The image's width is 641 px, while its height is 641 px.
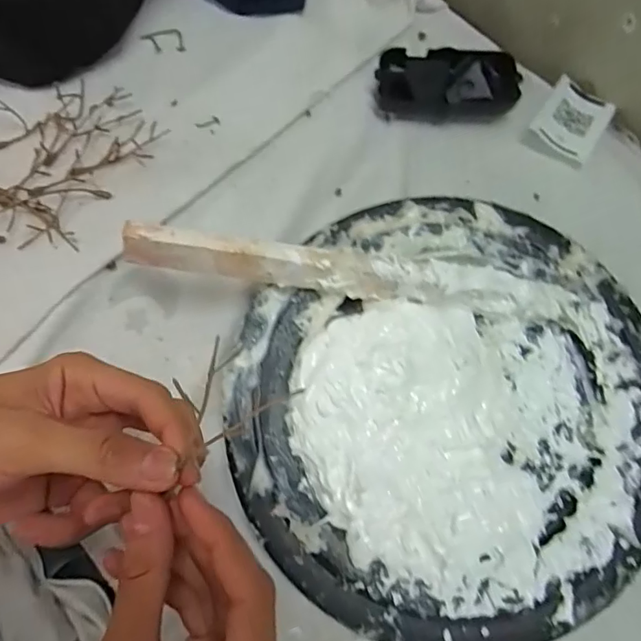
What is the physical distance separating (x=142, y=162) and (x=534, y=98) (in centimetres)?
31.2

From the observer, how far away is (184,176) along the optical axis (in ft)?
1.278

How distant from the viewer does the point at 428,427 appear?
304mm

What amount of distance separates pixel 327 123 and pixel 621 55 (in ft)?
0.761

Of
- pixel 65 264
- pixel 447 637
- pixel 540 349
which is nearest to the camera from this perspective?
pixel 447 637

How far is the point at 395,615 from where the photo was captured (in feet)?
0.919

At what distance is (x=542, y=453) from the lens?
32.1 cm

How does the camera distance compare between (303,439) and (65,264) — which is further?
(65,264)

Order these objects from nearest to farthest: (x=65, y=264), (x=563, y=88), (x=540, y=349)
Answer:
1. (x=540, y=349)
2. (x=65, y=264)
3. (x=563, y=88)

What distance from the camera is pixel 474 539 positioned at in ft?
0.966

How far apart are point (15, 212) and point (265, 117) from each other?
204 millimetres

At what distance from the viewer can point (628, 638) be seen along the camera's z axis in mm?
329

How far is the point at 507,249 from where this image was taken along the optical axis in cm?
33.9

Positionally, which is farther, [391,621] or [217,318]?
[217,318]

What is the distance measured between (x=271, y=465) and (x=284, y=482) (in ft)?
0.040

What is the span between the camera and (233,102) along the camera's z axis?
1.337ft

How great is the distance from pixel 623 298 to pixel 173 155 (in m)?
0.340

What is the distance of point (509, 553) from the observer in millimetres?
292

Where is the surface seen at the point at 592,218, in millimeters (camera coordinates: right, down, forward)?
(206, -77, 384)

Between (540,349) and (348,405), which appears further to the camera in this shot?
(540,349)

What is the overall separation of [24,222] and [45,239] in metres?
0.021

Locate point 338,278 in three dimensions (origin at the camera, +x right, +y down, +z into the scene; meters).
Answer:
(0.011, -0.026, 0.306)

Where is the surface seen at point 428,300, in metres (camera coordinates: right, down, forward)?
(0.070, -0.013, 0.329)
